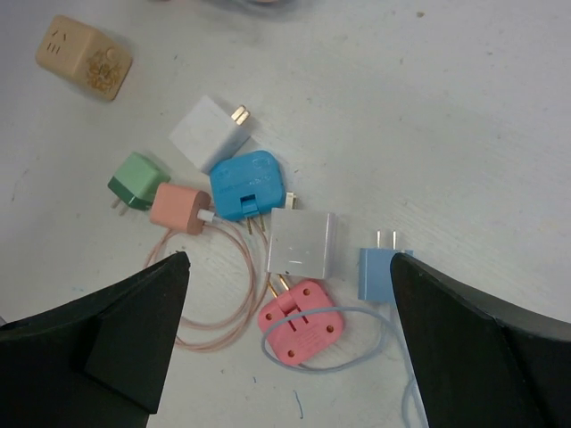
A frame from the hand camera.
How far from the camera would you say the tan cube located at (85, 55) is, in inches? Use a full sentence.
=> The tan cube located at (85, 55) sits 13.1 in from the camera.
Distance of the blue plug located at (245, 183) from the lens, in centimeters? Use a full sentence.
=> Along the camera's viewing axis, the blue plug located at (245, 183) is 31.8 cm out.
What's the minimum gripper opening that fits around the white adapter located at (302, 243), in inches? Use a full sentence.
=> From the image, the width of the white adapter located at (302, 243) is estimated at 2.1 in.
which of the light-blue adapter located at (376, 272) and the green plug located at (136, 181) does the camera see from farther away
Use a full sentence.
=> Given the light-blue adapter located at (376, 272) and the green plug located at (136, 181), the farther one from the lens is the green plug.
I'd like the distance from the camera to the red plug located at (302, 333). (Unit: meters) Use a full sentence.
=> The distance between the lens and the red plug located at (302, 333) is 0.294 m.
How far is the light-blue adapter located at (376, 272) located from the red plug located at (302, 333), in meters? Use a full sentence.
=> The distance from the light-blue adapter located at (376, 272) to the red plug located at (302, 333) is 0.081 m.
